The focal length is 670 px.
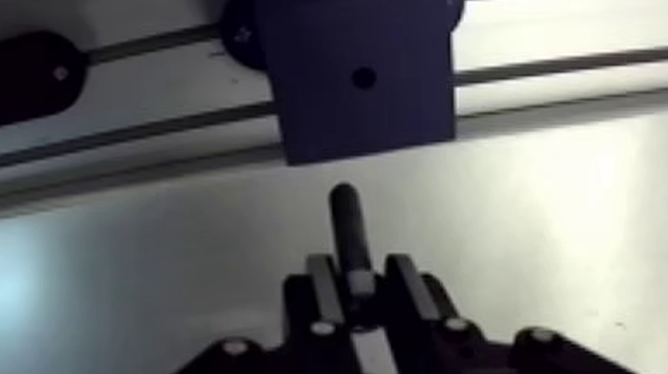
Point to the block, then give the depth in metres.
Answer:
(357,45), 0.254 metres

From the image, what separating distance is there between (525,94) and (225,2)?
0.559 feet

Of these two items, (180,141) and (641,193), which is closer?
(180,141)

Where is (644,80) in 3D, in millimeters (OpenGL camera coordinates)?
(185, 63, -359)

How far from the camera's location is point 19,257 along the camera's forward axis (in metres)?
0.385

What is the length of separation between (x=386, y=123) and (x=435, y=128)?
21 mm

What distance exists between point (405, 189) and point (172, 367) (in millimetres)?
225

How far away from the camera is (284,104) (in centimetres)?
26.7

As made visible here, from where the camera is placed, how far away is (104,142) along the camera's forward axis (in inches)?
13.96

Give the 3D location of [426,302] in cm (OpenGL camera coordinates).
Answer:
(2.2, -2.6, -15.2)

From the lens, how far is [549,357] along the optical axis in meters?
0.129

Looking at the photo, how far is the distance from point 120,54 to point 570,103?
0.250 meters

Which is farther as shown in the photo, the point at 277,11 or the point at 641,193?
the point at 641,193

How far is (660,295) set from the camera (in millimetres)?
464

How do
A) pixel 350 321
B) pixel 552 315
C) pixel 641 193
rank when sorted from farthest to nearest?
1. pixel 552 315
2. pixel 641 193
3. pixel 350 321

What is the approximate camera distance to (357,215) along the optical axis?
0.630ft

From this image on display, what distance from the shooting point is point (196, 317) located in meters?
0.436

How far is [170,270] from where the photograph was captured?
40.8 centimetres
